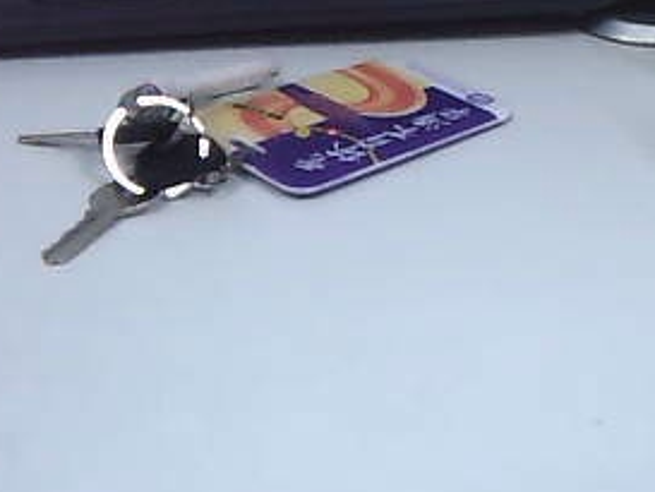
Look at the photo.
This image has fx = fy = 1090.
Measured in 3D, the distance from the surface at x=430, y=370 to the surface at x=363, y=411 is 2.4 centimetres.
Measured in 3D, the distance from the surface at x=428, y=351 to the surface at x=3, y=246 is 13.2 centimetres.
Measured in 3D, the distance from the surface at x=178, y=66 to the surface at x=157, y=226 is 12.7 centimetres.
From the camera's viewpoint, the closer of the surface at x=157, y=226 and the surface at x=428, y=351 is the surface at x=428, y=351.
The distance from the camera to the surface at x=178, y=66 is 45.7 centimetres.
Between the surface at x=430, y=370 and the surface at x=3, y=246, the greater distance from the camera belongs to the surface at x=3, y=246.
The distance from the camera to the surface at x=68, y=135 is 39.5 centimetres.
